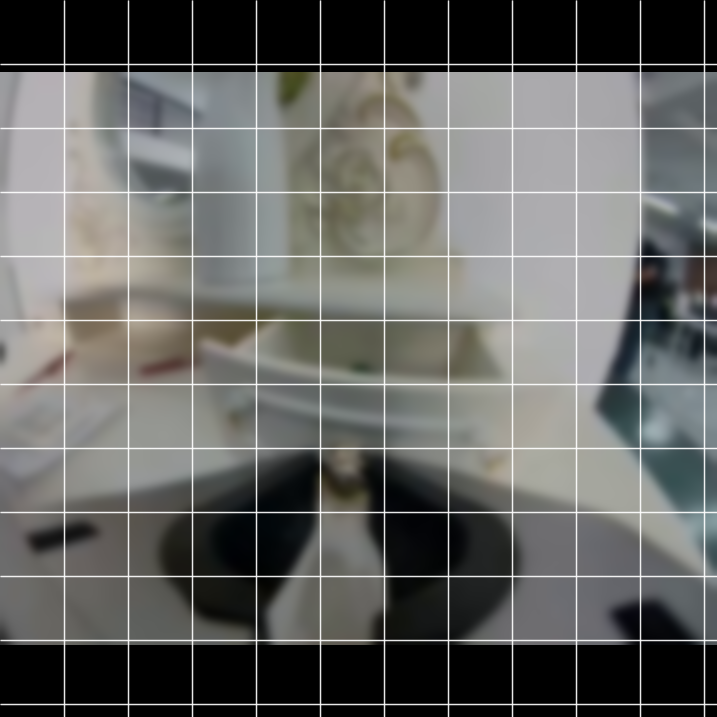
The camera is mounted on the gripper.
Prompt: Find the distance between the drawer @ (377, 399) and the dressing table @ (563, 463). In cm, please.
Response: About 15.6 cm

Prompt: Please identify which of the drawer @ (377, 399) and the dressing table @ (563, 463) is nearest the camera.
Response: The drawer

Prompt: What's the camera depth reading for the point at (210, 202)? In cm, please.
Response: About 16.7 cm

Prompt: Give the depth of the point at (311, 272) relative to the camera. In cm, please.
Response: About 27.6 cm

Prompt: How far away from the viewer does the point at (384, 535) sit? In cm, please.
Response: About 9.2 cm

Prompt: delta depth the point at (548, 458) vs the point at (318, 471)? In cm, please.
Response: About 4.8 cm

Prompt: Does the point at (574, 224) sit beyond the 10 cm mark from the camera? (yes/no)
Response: Yes

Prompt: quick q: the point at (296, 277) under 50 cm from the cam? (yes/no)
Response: Yes

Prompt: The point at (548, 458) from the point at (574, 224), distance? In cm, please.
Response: About 27.1 cm

